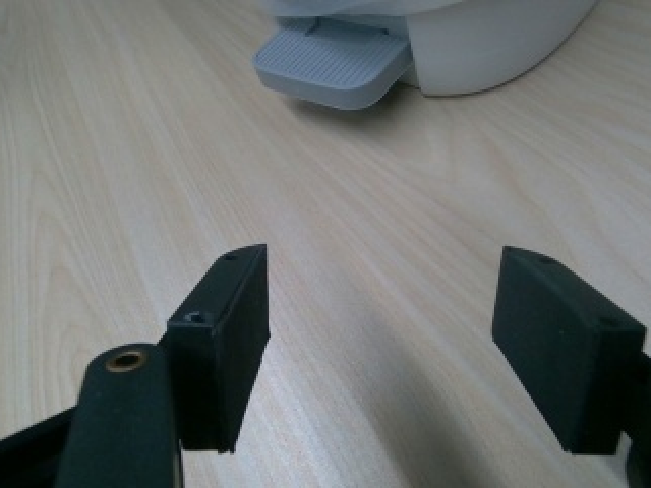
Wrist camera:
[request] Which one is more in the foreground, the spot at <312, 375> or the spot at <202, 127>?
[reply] The spot at <312, 375> sits closer.
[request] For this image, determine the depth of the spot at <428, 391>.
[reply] 0.134 meters or so.
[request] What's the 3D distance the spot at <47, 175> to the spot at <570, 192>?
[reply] About 0.264 meters apart.
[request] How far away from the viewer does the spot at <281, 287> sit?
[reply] Close to 0.168 meters.
